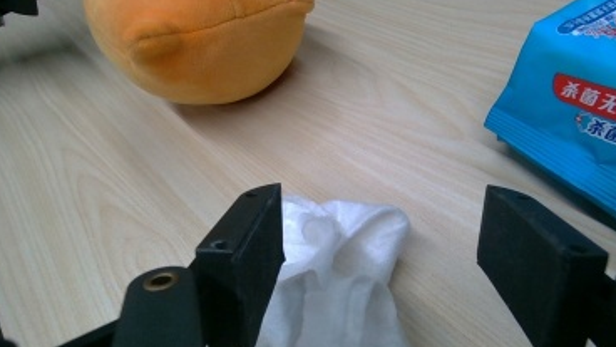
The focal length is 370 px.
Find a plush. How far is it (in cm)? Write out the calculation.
Position in the image: (200, 37)
Endpoints: (97, 42), (298, 42)
Apparent size = 298 - 97 = 201 px
True size ≈ 11.6 cm
Depth = focal length × true size / apparent size = 370 × 11.6 / 201 = 21.4 cm
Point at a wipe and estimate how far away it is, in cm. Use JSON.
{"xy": [330, 337], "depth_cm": 11.4}
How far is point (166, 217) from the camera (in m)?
0.21
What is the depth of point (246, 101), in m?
0.26
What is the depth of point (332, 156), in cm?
21.3
